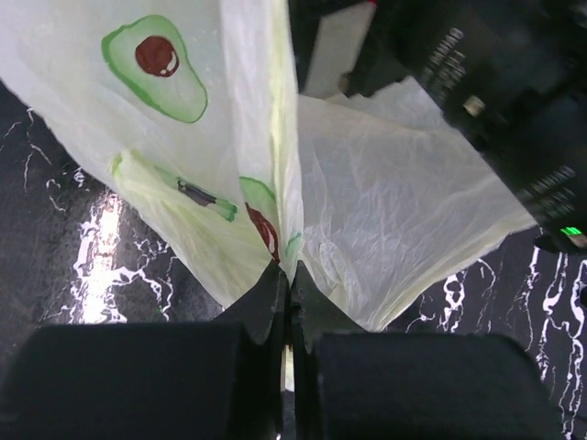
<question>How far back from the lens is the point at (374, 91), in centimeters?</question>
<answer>17.2 centimeters</answer>
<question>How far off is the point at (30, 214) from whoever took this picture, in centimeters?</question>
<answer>23.8 centimeters</answer>
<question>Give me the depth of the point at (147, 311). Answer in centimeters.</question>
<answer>26.3 centimeters</answer>
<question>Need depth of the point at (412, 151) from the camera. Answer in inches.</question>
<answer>11.1 inches</answer>
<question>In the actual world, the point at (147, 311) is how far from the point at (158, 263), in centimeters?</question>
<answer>3.6 centimeters</answer>
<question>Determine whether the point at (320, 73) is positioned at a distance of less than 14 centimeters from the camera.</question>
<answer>Nope</answer>
